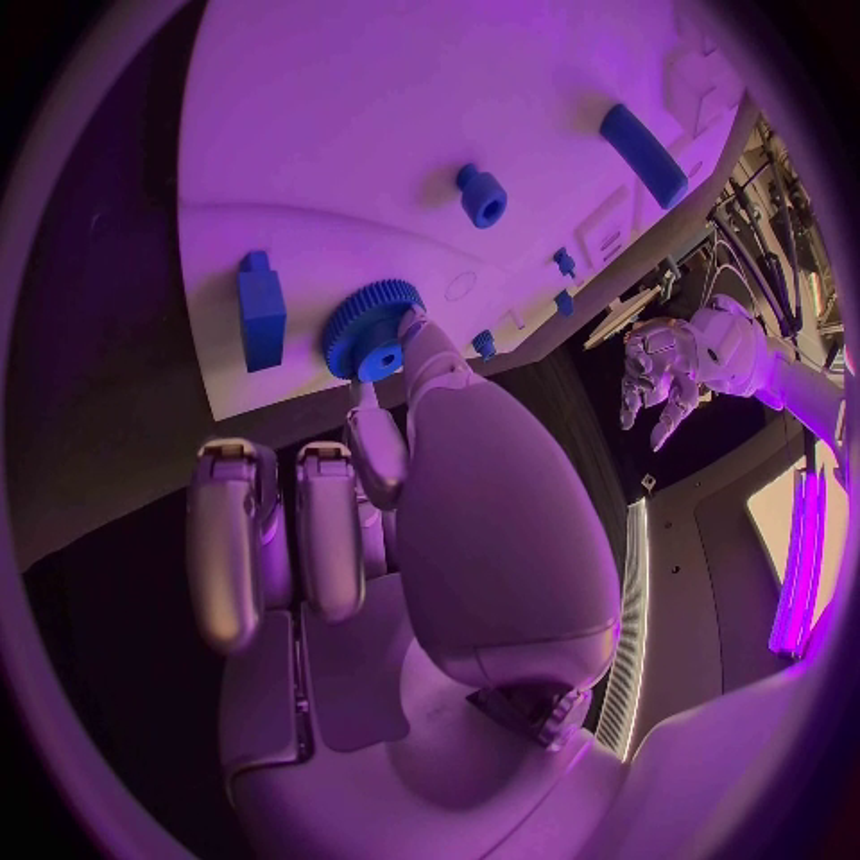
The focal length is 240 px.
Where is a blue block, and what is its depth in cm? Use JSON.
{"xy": [262, 307], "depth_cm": 5.5}
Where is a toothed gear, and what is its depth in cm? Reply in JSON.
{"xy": [371, 328], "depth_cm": 11.1}
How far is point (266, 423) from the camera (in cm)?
16.1
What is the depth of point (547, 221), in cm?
11.2
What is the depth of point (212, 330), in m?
0.07
